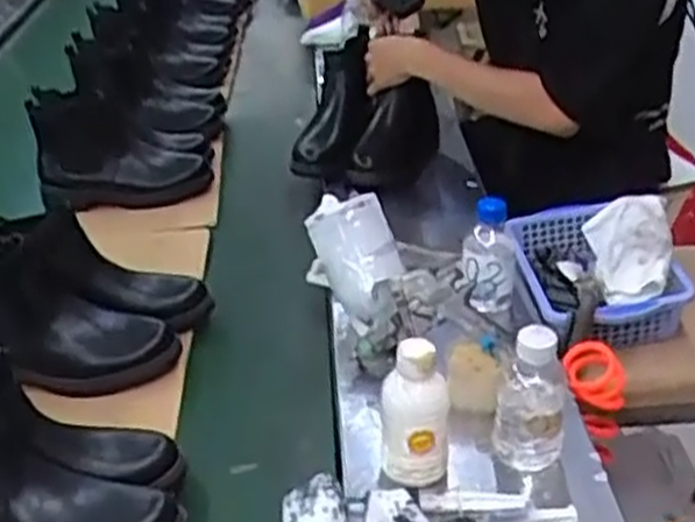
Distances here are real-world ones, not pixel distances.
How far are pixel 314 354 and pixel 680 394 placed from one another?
42.1 centimetres

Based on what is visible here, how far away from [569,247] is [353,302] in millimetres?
375

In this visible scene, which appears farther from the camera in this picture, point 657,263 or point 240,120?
point 240,120

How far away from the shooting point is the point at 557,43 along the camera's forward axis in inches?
52.82

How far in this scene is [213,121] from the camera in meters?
1.57

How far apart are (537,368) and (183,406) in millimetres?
430

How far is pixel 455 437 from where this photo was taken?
86.0 cm

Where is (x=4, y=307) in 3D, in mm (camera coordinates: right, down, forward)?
(-374, 50, 967)

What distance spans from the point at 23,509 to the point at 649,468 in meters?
1.04

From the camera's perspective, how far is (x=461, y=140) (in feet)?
4.92

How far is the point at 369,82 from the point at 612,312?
0.55 meters

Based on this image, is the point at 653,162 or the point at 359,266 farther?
the point at 653,162

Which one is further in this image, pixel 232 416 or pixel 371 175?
pixel 371 175

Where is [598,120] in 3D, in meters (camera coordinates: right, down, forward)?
(0.383, -0.214, 1.374)

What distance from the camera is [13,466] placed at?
729mm

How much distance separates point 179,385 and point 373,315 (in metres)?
0.24

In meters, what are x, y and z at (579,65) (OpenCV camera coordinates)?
(0.335, -0.282, 1.301)

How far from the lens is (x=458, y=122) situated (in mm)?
1470

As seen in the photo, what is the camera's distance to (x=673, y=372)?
1.02m

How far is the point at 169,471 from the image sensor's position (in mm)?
812

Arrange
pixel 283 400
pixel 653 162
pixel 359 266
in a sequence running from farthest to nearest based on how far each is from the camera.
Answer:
pixel 653 162 → pixel 283 400 → pixel 359 266

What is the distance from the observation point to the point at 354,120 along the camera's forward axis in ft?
4.53

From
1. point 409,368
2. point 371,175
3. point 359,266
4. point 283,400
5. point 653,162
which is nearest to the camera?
point 409,368
